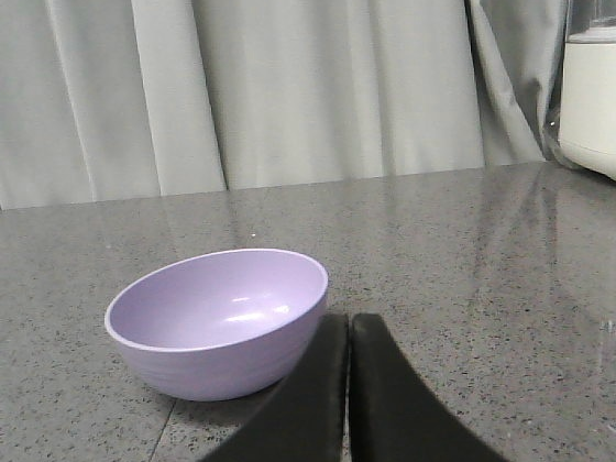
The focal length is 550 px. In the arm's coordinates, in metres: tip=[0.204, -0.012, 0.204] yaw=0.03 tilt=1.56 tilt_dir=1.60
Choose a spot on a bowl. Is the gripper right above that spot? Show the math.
Bowl: at (218, 318)
Going straight down, the gripper lands: below the picture
Offset right in the picture ≈ -0.095 m
Offset up in the picture ≈ 0.234 m
Picture right, in the arm's axes = (cos(yaw), sin(yaw)) = (cos(0.03), sin(0.03)) = (1.000, 0.030)
Picture up, in the arm's axes = (-sin(yaw), cos(yaw)) = (-0.030, 1.000)
Move = offset right · picture right + offset up · picture up = -0.095 · (1.000, 0.030) + 0.234 · (-0.030, 1.000) = (-0.102, 0.231) m
Target = tip + move = (0.204, -0.012) + (-0.102, 0.231) = (0.102, 0.219) m
Distance to move = √((-0.102)² + 0.231²) = 0.253 m
Lined up (within 0.02 m)? 0.253 ≥ 0.02, so no
